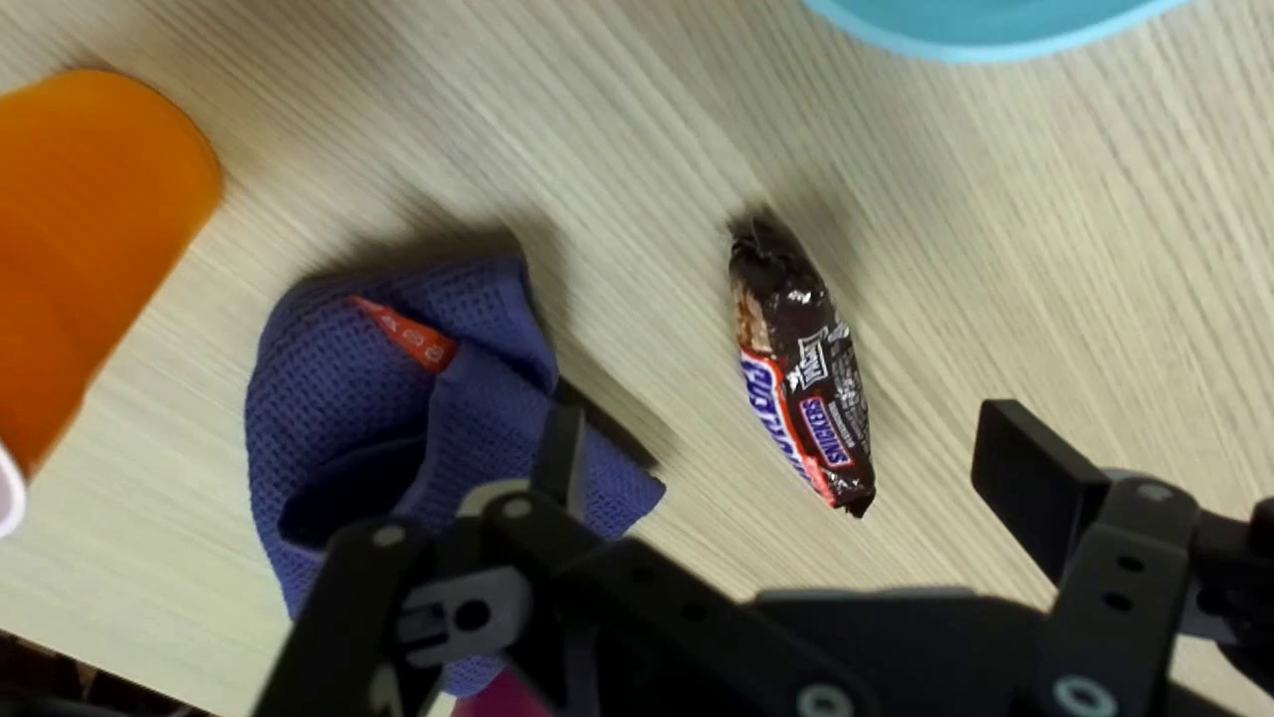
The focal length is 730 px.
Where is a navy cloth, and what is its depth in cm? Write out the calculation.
Position in the image: (337, 399)
Endpoints: (248, 466), (556, 366)
Span in the image = √((556 - 248)² + (466 - 366)²) = 324 px
Physical span ≈ 11.6 cm
Distance = focal length · physical span / span in the image = 730 · 11.6 / 324 = 26.1 cm
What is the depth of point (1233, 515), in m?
0.311
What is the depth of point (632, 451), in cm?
32.0
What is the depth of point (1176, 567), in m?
0.087
